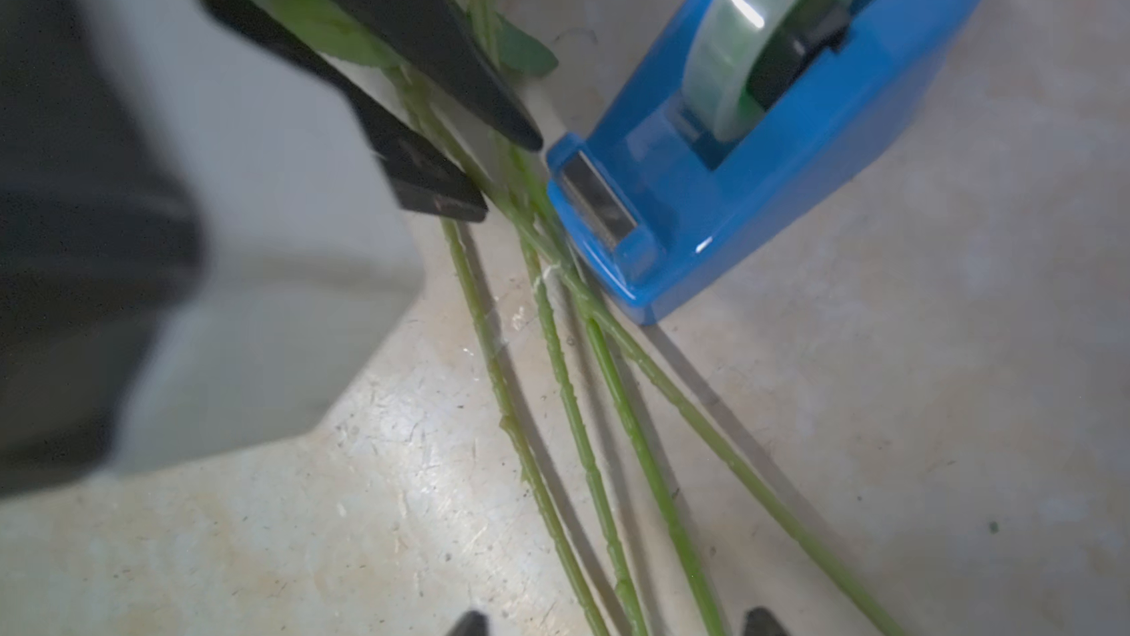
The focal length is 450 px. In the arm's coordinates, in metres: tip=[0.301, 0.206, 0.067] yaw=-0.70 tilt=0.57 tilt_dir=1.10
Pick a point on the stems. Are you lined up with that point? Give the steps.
Stems: pixel (587, 465)
Going straight down, the gripper lands at: (645, 532)
Offset right in the picture ≈ -0.019 m
Offset up in the picture ≈ 0.019 m
Picture right, in the arm's axes = (cos(yaw), sin(yaw)) = (cos(-0.70), sin(-0.70)) = (0.765, -0.644)
Picture up, in the arm's axes = (-sin(yaw), cos(yaw)) = (0.644, 0.765)
Move = offset right × picture right + offset up × picture up = -0.019 × (0.765, -0.644) + 0.019 × (0.644, 0.765) = (-0.002, 0.027) m
New position = tip + move = (0.301, 0.206) + (-0.002, 0.027) = (0.299, 0.233) m
Length of the move = √((-0.002)² + 0.027²) = 0.027 m
Lined up (within 0.02 m)? 0.027 ≥ 0.02, so no
